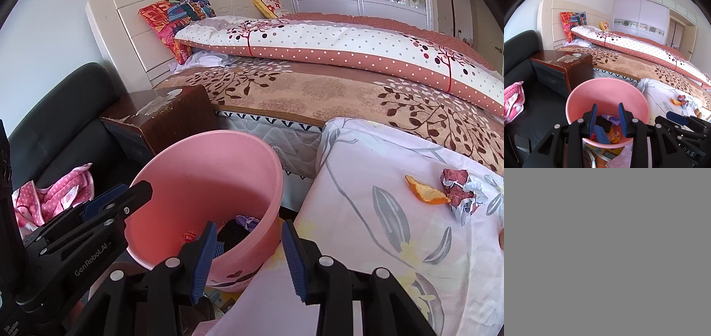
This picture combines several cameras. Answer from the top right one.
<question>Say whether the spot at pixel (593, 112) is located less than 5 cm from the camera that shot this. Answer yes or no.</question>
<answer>no</answer>
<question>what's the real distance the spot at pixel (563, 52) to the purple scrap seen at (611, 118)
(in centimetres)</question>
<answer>From the spot at pixel (563, 52) to the purple scrap seen at (611, 118) it is 45.0 cm.</answer>
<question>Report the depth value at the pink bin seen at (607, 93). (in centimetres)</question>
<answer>Seen from the camera, the pink bin seen at (607, 93) lies at a depth of 31.0 cm.</answer>
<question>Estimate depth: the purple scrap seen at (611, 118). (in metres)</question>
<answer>In this image, the depth of the purple scrap seen at (611, 118) is roughly 0.349 m.</answer>
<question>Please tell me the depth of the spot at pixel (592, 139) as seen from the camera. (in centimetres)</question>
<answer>In camera coordinates, the spot at pixel (592, 139) has a depth of 22.4 cm.</answer>
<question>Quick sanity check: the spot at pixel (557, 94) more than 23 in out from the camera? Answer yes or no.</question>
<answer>no</answer>
